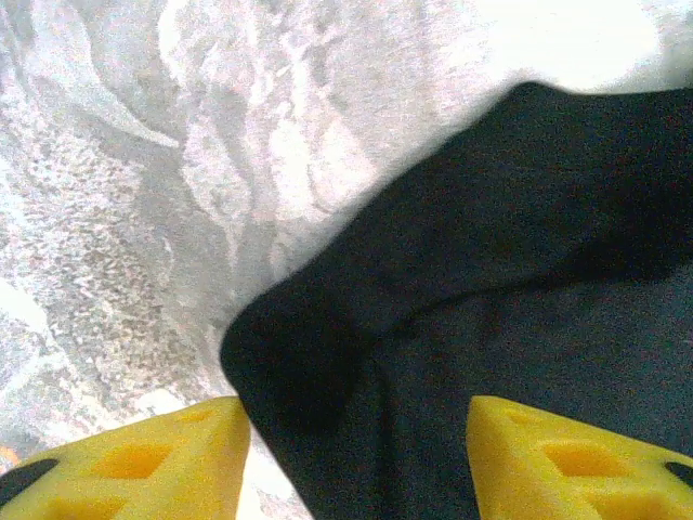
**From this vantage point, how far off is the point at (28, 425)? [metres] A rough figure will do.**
0.09 m

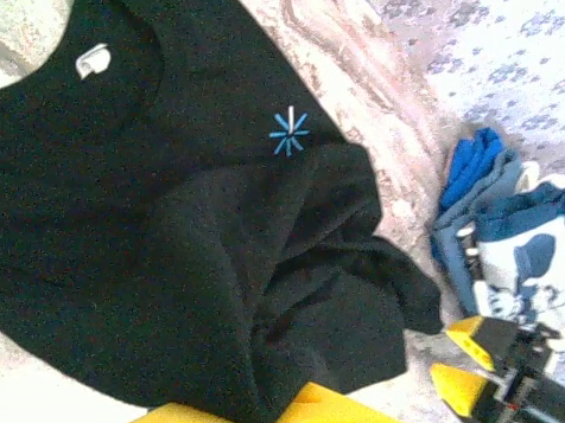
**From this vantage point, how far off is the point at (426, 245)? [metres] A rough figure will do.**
0.65 m

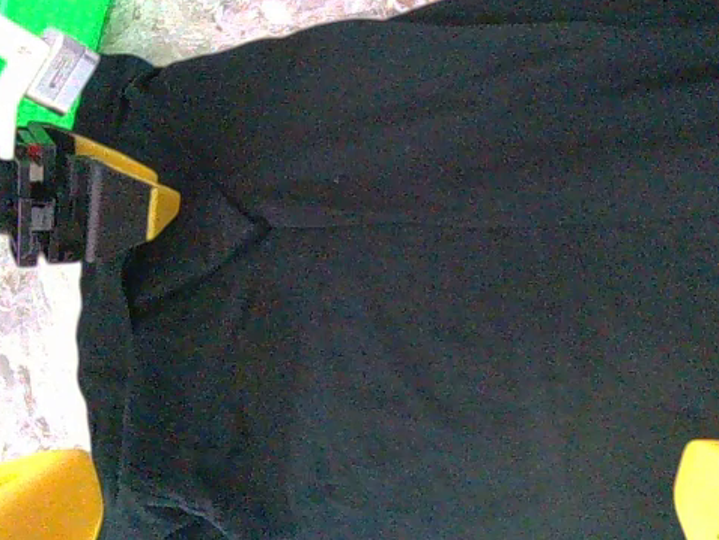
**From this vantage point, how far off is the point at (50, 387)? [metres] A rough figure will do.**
0.56 m

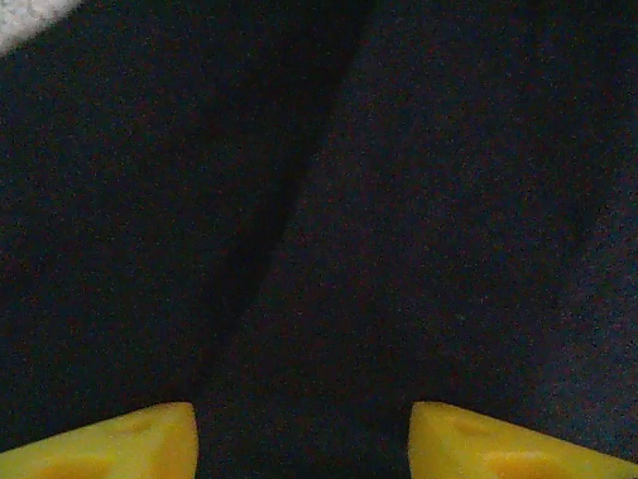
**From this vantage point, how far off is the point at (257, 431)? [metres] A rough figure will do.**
0.09 m

